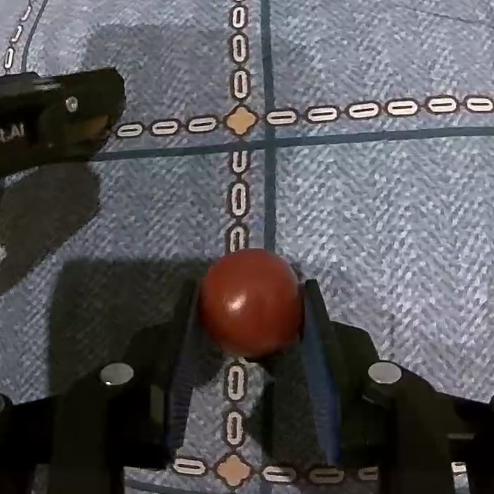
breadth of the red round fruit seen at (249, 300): 3 centimetres
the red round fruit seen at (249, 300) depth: 10 centimetres
